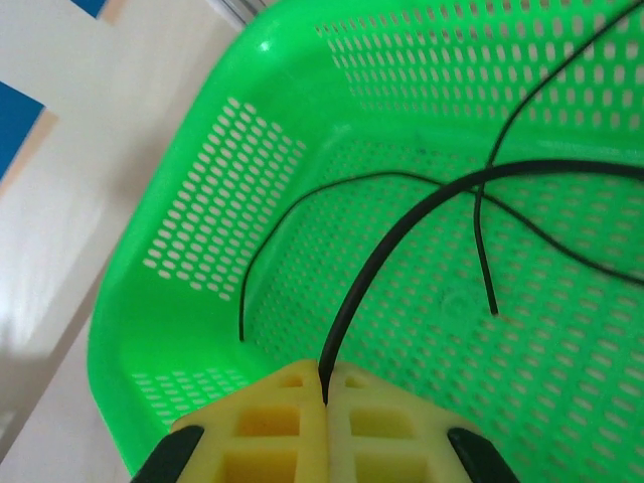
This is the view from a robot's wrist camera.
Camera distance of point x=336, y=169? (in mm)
around 295 millimetres
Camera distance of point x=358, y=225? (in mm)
around 264 millimetres
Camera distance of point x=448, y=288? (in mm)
around 213 millimetres
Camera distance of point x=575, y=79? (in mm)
around 169 millimetres
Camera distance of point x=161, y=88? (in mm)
around 487 millimetres
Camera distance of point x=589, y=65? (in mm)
around 160 millimetres
